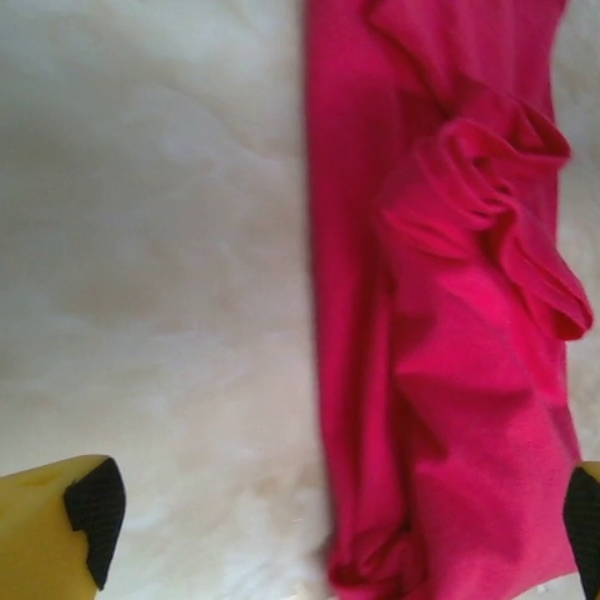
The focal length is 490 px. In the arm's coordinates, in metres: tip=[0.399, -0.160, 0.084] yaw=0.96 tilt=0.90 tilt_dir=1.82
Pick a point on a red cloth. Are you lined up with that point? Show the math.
Red cloth: at (451, 303)
Where the gripper would land if lowered vertically: (198, 450)
Offset right in the picture ≈ 0.069 m
Offset up in the picture ≈ 0.047 m
Picture right, in the arm's axes = (cos(yaw), sin(yaw)) = (cos(0.96), sin(0.96)) = (0.574, 0.819)
Picture up, in the arm's axes = (-sin(yaw), cos(yaw)) = (-0.819, 0.574)
Move = offset right × picture right + offset up × picture up = 0.069 × (0.574, 0.819) + 0.047 × (-0.819, 0.574) = (0.001, 0.083) m
Target = tip + move = (0.399, -0.160) + (0.001, 0.083) = (0.400, -0.077) m
Distance to move = √(0.001² + 0.083²) = 0.083 m
Lined up (within 0.02 m)? 0.083 ≥ 0.02, so no
